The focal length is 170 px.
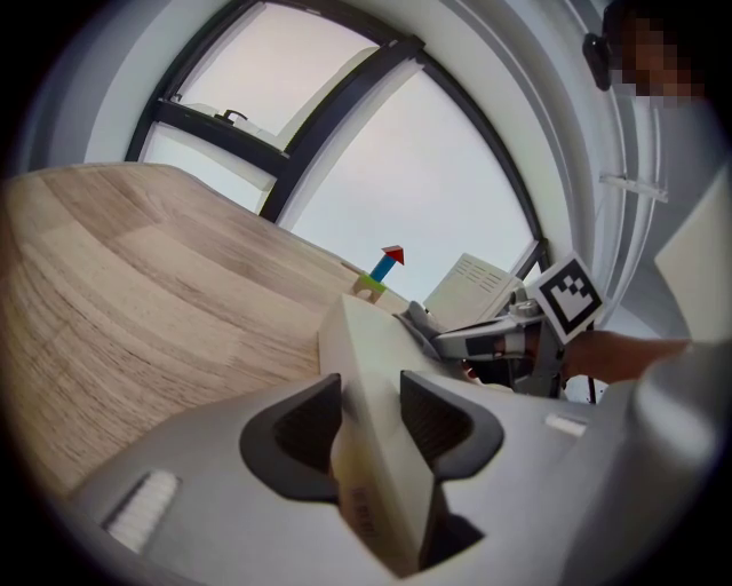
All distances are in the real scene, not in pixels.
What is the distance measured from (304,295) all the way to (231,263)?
10.7 centimetres

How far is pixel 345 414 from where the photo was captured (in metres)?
0.10

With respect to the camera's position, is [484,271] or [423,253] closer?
[484,271]

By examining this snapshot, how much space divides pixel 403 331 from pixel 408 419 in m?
0.11

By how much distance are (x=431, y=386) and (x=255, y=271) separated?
9.25 inches

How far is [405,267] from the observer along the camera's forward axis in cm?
96.6

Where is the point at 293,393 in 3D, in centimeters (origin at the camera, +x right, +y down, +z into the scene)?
(-3.4, 4.7, 6.8)

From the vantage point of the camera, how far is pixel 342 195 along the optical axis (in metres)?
0.73

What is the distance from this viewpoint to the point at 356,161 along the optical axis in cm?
66.9

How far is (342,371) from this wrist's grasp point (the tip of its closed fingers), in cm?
3.2

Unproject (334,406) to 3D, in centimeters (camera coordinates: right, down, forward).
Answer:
(-2.0, 6.9, 8.9)

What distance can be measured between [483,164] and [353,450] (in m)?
1.28

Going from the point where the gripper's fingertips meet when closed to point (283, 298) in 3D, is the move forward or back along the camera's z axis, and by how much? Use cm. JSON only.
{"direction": "forward", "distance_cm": 9.2}

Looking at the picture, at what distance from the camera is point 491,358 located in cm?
15.2

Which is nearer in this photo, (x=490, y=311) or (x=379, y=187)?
(x=490, y=311)

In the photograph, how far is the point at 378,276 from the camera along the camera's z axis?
37.2cm

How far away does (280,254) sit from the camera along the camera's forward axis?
0.961 feet

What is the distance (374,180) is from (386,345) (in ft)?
2.66

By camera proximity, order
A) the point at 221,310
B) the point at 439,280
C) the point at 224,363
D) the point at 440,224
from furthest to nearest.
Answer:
1. the point at 439,280
2. the point at 440,224
3. the point at 221,310
4. the point at 224,363

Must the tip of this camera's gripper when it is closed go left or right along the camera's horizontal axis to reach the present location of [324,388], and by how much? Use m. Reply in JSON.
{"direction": "left", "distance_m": 0.030}

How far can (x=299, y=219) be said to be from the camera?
28.91 inches

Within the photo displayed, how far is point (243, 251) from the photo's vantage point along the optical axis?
8.72 inches

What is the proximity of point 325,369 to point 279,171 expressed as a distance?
75.3 cm

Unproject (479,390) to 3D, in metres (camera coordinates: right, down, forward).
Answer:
(0.050, 0.045, 0.062)

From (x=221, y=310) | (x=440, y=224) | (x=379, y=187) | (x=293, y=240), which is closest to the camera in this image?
(x=221, y=310)

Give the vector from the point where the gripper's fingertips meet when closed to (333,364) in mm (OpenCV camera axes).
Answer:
(-38, 10, 29)
